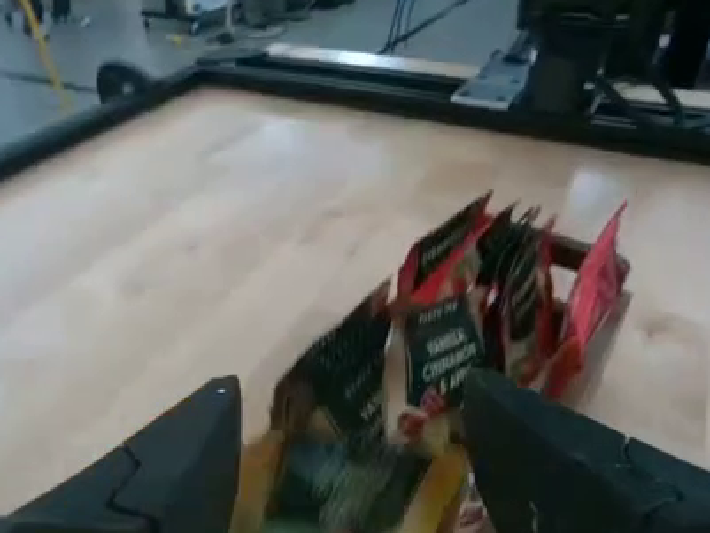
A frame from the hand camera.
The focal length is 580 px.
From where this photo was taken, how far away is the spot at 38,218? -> 39.0 centimetres
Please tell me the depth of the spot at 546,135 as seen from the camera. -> 50.0 centimetres
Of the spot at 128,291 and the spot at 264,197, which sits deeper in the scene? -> the spot at 264,197
